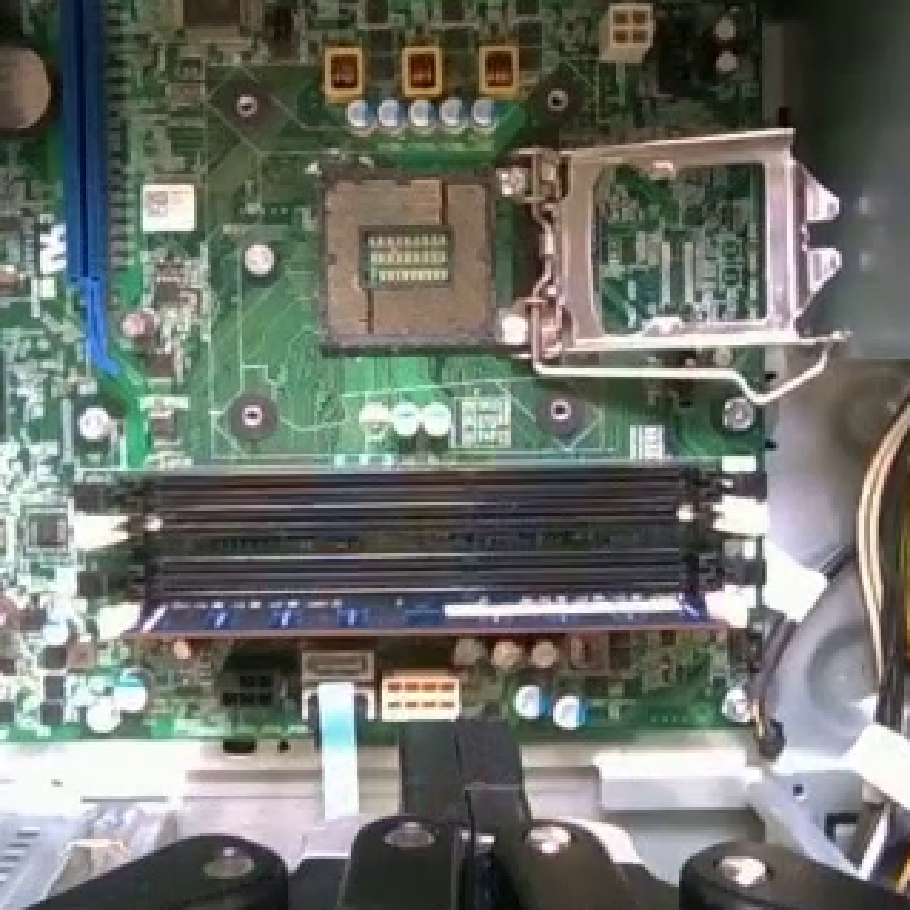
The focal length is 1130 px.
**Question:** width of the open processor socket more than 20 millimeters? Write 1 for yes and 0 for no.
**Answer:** 1

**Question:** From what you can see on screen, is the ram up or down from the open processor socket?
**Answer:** down

